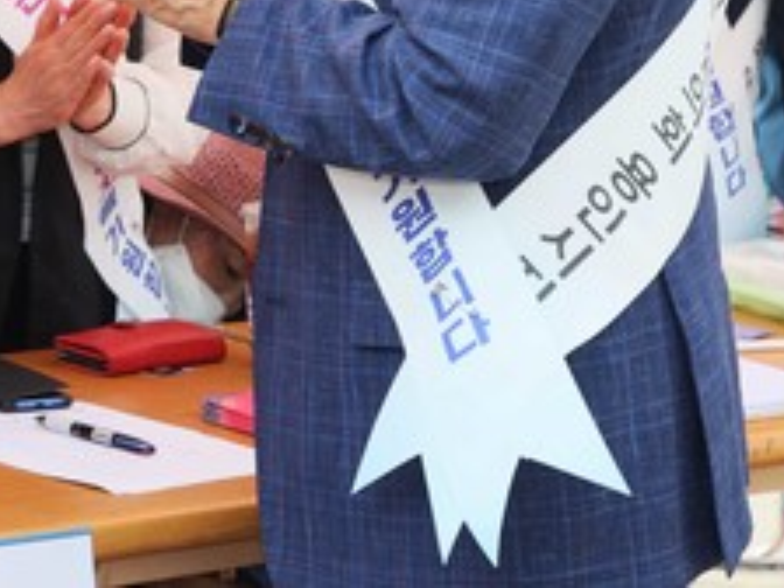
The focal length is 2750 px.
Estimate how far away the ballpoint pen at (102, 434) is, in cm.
281.2
